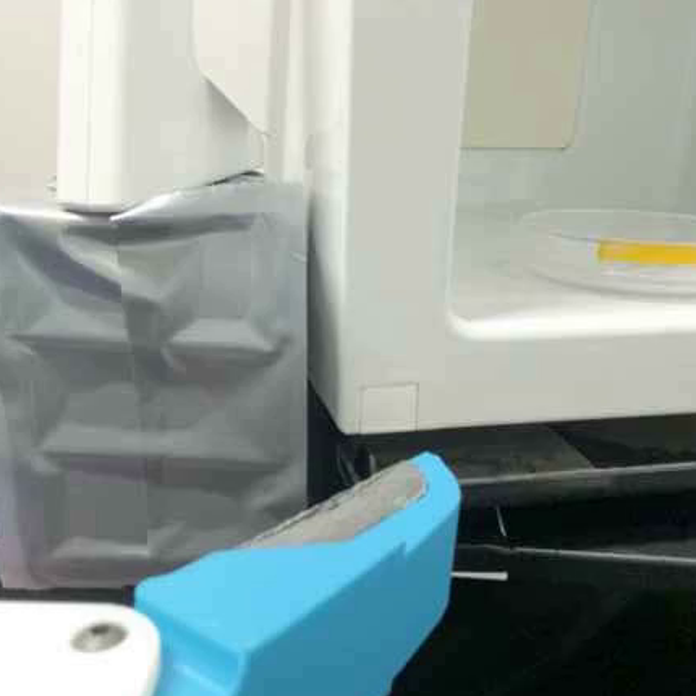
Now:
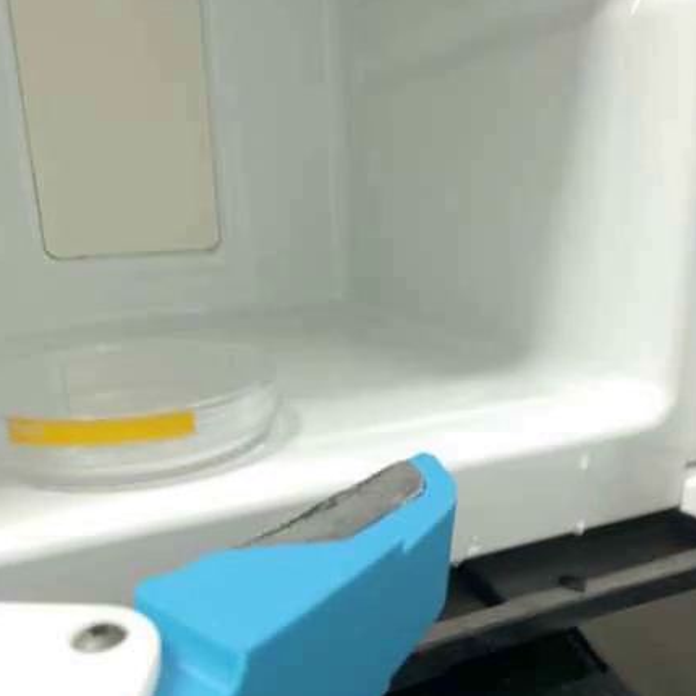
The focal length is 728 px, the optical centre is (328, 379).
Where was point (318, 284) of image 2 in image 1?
[649, 187]
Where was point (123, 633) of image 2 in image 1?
on the gripper
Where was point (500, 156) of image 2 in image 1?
out of view
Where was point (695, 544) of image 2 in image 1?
out of view
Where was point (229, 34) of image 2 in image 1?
out of view
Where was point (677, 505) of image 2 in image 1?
out of view
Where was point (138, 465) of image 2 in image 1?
[683, 286]
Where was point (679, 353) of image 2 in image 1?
out of view
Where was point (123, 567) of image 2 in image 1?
[681, 356]
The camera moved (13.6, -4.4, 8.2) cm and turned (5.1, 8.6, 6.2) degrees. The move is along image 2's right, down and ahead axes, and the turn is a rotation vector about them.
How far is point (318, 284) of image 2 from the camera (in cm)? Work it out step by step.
In image 1: (649, 187)
Lens distortion: small
With the camera's turn undone = (649, 187) rotated by (-5.1, -8.6, -6.2) degrees = (504, 237)
Disparity in x = 504 - 318 = 186 px
Pixels from centre = 504 - 328 = 176 px
Depth = (focal length · move right - pixels from centre · move ahead) / disparity = (728 · 13.6 - 176 · 8.2) / 186 = (9900.8 - 1443.2) / 186 = 8457.6 / 186 = 45.5 cm
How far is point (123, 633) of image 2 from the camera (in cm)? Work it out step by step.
In image 1: it moves with the camera, so can't triangulate
Depth ≈ 6.8 cm
